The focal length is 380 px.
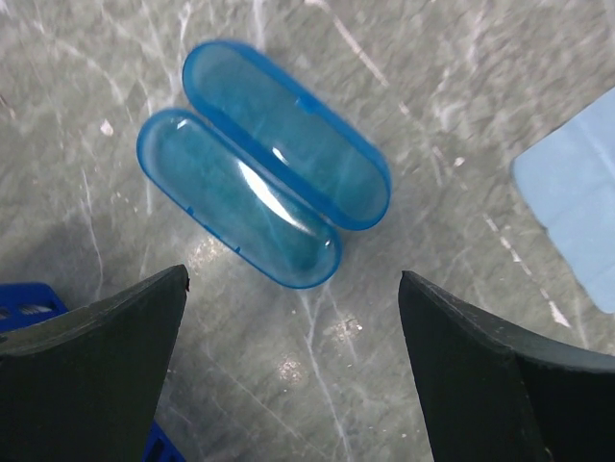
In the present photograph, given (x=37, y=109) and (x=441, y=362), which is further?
(x=37, y=109)

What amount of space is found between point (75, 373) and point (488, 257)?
0.899ft

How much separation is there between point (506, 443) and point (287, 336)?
216 mm

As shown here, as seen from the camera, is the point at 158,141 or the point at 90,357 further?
the point at 158,141

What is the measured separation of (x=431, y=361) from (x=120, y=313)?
3.45 inches

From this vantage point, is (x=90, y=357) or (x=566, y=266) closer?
(x=90, y=357)

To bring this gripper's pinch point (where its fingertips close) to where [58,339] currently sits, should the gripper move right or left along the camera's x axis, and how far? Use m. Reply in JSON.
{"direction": "left", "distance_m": 0.046}

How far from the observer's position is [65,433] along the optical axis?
0.077 meters

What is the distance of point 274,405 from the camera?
0.915 ft

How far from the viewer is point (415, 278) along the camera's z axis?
0.433 feet

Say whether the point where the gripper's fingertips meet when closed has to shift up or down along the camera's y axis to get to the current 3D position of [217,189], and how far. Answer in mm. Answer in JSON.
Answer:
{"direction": "up", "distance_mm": 50}

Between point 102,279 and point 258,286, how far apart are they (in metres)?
0.114

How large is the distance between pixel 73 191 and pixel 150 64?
4.23 inches

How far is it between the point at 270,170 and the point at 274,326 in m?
0.114

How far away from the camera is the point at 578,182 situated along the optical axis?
0.279m

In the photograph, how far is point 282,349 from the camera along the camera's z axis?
10.95 inches

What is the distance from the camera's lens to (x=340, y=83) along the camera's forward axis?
0.899ft

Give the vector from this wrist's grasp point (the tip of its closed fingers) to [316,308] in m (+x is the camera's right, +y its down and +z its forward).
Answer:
(0.014, 0.038, 0.129)

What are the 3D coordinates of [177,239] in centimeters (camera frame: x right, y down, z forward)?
(-9.4, 0.4, 27.4)

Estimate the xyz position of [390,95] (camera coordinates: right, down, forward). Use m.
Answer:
(0.062, -0.101, 0.275)

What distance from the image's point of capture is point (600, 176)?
0.280 meters

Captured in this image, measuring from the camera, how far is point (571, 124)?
0.278m

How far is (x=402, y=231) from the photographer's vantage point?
0.278 meters

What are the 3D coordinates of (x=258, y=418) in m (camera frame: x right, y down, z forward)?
(-0.035, 0.138, 0.279)

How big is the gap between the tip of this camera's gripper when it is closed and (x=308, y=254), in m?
0.128
